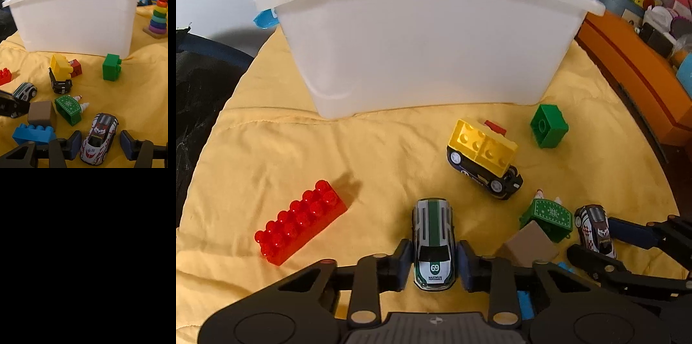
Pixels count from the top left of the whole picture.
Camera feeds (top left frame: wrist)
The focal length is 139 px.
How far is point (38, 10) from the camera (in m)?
0.190
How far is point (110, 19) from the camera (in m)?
0.189
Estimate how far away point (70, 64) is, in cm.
22.1
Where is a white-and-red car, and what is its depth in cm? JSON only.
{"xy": [99, 138], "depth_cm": 14.5}
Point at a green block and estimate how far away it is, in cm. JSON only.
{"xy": [112, 66], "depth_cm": 19.9}
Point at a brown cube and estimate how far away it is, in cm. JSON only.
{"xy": [41, 113], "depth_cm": 15.4}
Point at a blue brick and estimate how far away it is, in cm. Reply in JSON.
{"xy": [34, 133], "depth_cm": 13.8}
